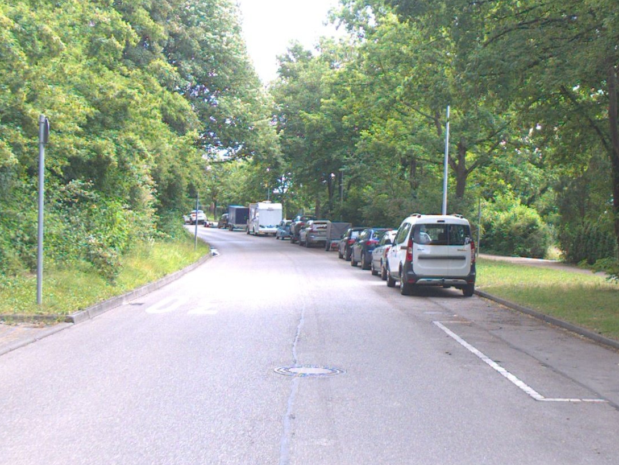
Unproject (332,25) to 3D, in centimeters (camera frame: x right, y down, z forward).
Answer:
(92, -768, 3566)

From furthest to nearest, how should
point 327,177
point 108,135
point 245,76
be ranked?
point 327,177 > point 245,76 > point 108,135

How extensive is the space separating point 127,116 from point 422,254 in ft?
24.9

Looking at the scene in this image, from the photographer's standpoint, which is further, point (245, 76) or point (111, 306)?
point (245, 76)

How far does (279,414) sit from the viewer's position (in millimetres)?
7572

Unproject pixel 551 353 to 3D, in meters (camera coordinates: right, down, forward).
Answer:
(3.05, 1.45, 11.50)

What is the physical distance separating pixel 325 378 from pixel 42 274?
6.54m

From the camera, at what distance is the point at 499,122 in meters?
33.0

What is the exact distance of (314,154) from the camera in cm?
6477

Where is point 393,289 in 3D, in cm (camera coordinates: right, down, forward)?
(214, 137, 2324)

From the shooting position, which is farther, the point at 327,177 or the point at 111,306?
the point at 327,177

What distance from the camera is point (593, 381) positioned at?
9.39 metres

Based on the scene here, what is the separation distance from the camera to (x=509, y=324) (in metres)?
15.0

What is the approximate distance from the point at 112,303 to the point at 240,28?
36.1 meters

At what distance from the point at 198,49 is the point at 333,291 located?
27.1 metres

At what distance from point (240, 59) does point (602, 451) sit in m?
43.5

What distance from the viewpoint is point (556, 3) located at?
1438cm

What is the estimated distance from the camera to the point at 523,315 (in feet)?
54.6

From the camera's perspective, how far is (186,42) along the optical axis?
46.3 meters

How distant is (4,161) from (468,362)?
26.7 ft

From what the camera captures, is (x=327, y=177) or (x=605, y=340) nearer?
(x=605, y=340)

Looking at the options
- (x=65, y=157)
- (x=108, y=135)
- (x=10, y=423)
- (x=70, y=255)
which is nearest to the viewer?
(x=10, y=423)

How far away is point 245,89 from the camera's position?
53148 millimetres
